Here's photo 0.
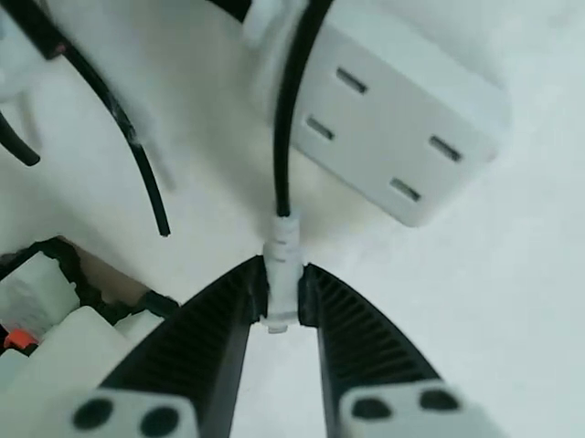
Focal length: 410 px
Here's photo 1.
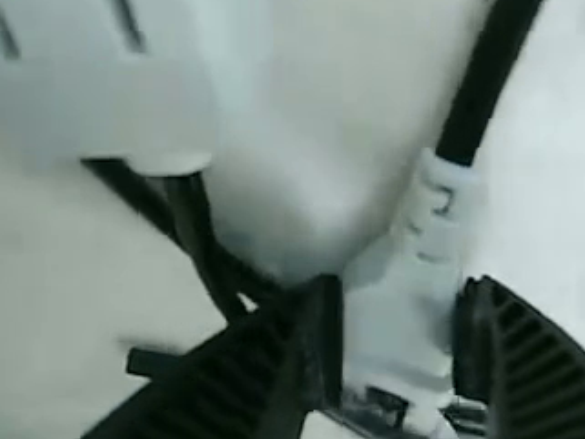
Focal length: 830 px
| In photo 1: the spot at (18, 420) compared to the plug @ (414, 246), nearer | plug @ (414, 246) |
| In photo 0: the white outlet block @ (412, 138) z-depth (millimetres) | 83 |
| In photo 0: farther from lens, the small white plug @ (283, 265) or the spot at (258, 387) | spot at (258, 387) |
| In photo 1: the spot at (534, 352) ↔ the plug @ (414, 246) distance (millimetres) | 21 |
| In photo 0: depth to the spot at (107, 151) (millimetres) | 138 |
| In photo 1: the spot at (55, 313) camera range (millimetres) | 130 |
